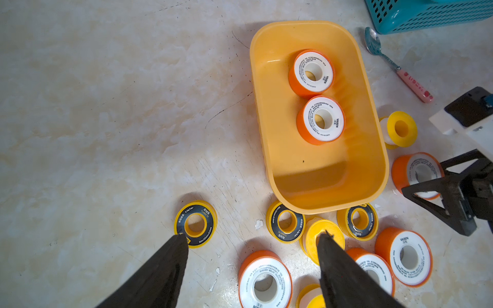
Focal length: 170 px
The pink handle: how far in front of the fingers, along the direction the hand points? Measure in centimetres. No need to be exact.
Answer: 26 cm
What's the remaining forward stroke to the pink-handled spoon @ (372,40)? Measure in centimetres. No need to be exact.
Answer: 31 cm
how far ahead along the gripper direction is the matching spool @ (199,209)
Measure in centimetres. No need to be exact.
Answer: 11 cm
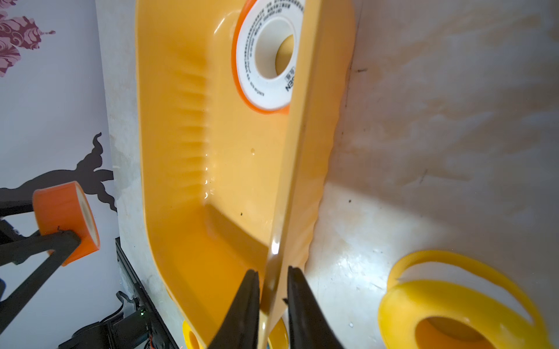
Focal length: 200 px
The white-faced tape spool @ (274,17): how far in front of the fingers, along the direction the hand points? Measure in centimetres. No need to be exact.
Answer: 9 cm
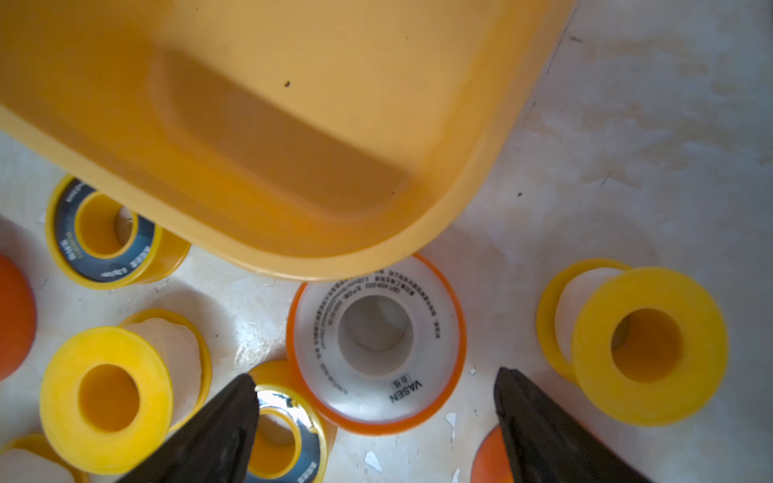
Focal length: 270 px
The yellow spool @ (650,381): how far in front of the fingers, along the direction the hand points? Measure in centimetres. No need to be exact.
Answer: 1 cm
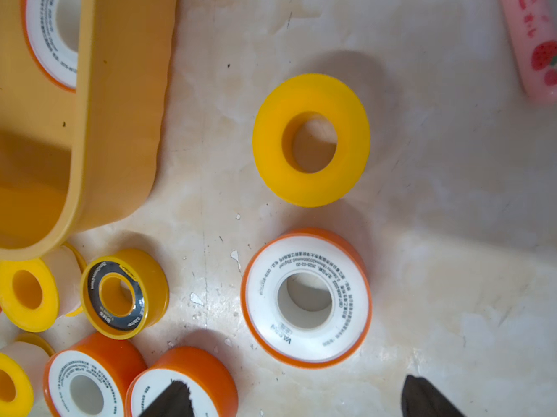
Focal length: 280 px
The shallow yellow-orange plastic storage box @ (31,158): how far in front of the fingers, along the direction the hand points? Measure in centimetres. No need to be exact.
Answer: 14 cm
